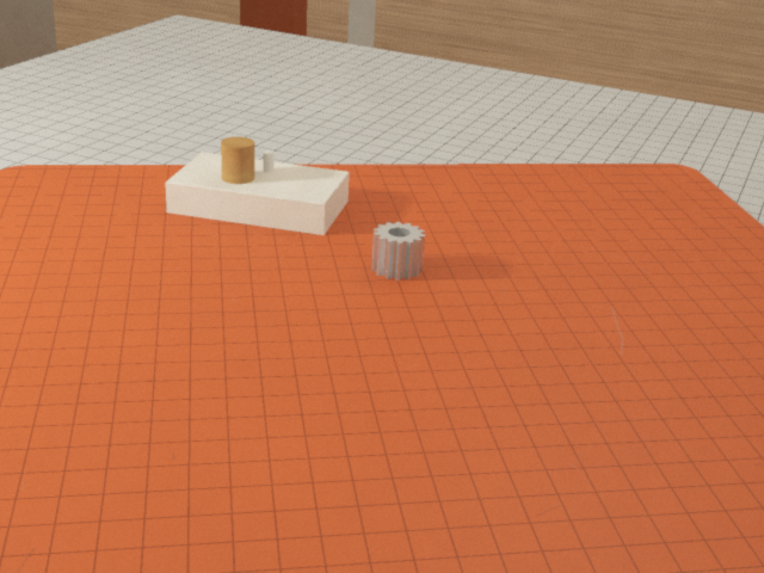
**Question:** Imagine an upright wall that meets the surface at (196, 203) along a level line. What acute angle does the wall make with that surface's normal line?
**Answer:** 90 deg

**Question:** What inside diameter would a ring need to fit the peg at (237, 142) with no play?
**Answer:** 1.8 centimetres

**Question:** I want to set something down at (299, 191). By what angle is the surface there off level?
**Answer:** 0 deg

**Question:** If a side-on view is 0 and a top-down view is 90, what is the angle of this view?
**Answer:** 27 deg

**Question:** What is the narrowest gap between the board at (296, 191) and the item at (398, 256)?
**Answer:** 4.2 centimetres

